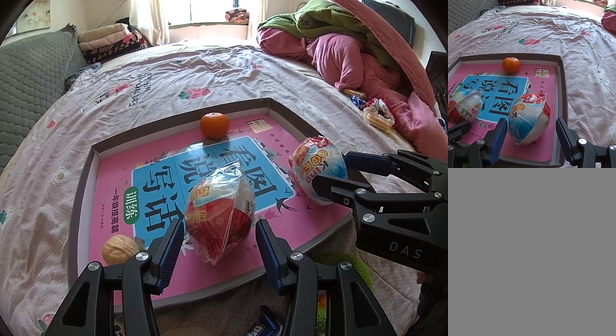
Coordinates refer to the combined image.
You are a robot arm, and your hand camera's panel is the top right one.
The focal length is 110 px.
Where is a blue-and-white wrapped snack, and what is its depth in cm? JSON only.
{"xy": [530, 118], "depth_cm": 11.0}
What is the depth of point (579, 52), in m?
0.313
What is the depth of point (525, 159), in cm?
12.5
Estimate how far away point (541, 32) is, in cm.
42.3
